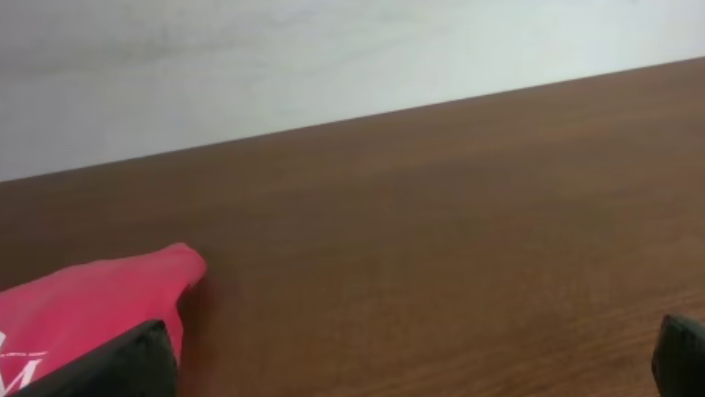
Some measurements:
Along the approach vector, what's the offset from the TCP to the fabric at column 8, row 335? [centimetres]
14.5
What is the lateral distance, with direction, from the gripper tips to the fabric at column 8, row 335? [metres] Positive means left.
+0.241
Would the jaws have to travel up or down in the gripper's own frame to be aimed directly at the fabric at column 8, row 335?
down
